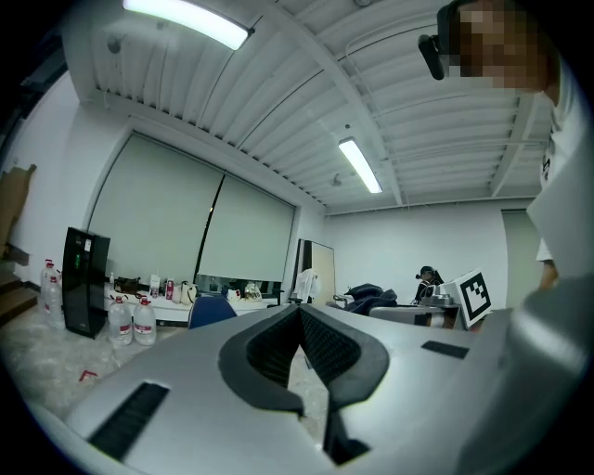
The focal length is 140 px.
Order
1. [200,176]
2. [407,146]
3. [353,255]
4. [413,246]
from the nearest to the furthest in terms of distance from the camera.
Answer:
[407,146], [200,176], [413,246], [353,255]

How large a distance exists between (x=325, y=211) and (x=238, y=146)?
106.22 inches

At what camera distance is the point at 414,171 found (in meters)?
1.789

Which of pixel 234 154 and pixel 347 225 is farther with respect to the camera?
pixel 347 225

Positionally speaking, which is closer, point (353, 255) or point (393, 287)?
point (393, 287)

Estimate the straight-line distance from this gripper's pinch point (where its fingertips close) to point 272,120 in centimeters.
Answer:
213.0

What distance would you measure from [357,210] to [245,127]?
289.7cm

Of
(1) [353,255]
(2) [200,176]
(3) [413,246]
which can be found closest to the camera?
(2) [200,176]

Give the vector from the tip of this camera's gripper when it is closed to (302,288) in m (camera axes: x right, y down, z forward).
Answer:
(0.055, 0.859, 2.288)

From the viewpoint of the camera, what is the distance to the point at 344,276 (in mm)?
3269

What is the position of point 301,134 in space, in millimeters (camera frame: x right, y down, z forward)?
(36, -1436, 1666)

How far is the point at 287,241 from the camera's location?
126.46 inches

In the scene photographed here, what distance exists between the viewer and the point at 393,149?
1.541 m

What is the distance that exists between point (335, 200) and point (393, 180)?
65.92 inches

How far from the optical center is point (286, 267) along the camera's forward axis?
3.112 metres

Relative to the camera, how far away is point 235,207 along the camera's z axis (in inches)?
92.97

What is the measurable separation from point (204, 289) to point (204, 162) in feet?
7.200

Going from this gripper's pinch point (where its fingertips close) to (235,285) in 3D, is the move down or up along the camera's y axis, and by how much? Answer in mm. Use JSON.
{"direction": "down", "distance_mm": 860}

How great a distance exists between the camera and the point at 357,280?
3026mm

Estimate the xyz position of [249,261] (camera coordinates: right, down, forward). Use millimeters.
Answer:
(-933, 442, 2537)

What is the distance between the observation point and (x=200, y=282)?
208.6 centimetres

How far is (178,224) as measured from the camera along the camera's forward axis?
1698 millimetres

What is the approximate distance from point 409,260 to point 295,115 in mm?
3165

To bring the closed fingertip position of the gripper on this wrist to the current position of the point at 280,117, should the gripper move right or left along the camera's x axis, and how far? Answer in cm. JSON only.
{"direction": "left", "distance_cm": 23.3}

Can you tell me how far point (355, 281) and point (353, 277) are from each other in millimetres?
111

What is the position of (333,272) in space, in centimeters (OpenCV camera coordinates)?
(88.9, 87.6, 342.6)

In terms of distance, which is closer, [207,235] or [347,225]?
[207,235]
